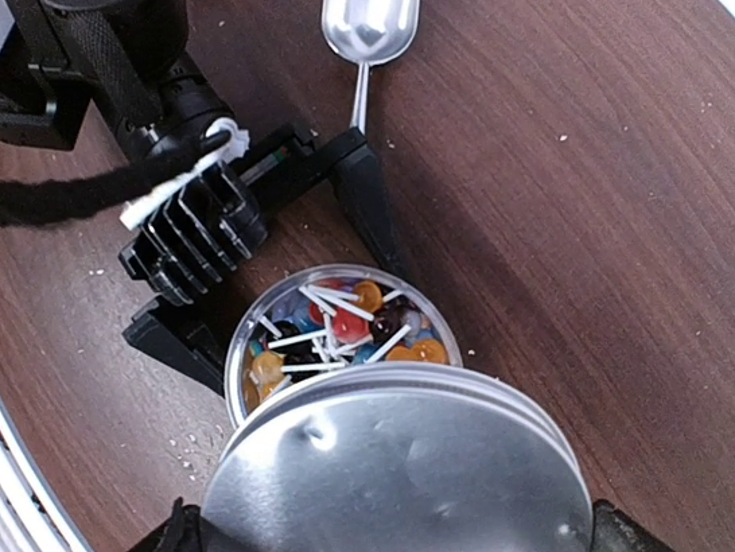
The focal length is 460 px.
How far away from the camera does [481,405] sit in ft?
0.24

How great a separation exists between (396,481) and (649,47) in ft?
1.23

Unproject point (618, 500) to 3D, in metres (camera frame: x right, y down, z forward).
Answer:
(0.156, 0.139, 0.231)

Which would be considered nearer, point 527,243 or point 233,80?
point 527,243

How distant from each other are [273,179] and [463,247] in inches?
4.76

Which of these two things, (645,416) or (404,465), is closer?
(404,465)

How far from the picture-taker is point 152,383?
246mm

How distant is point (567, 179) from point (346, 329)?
17.9 centimetres

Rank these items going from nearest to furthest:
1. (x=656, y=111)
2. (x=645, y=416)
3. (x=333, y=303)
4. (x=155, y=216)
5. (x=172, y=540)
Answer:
(x=172, y=540), (x=155, y=216), (x=333, y=303), (x=645, y=416), (x=656, y=111)

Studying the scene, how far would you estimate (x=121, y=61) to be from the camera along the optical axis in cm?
14.2

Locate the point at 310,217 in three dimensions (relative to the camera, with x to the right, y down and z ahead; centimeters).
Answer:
(-3.3, -3.4, 26.1)

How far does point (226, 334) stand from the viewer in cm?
25.0

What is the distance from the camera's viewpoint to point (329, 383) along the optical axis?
0.08 meters

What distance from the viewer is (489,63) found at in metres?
0.28

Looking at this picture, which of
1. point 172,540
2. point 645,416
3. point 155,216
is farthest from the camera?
point 645,416

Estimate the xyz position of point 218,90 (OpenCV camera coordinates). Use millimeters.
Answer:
(-100, -123, 277)

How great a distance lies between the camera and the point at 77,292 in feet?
0.84

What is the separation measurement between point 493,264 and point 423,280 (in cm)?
4.2

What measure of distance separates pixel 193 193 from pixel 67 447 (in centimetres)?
23.7

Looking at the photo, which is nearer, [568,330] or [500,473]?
[500,473]

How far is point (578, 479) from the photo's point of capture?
0.243ft

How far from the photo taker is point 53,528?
228 millimetres

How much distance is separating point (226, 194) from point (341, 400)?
68mm
